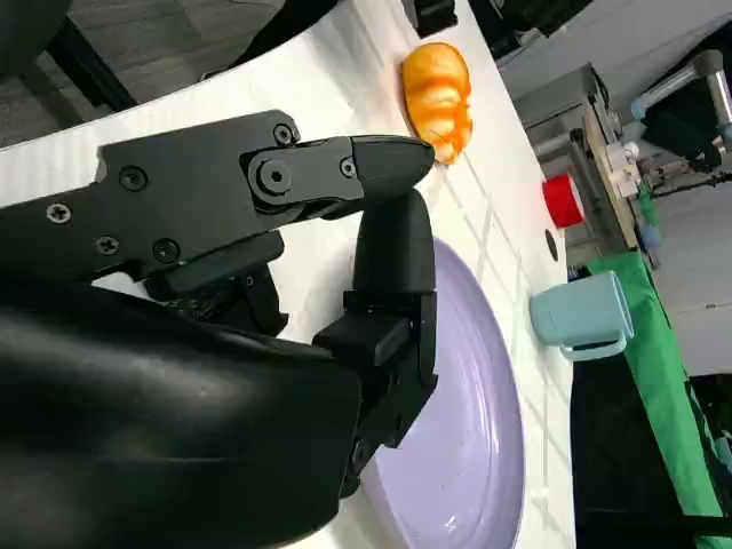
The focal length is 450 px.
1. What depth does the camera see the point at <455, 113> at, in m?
0.374
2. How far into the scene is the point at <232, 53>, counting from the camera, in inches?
51.9
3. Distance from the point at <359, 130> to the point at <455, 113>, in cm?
10.9
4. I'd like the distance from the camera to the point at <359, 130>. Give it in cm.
30.9
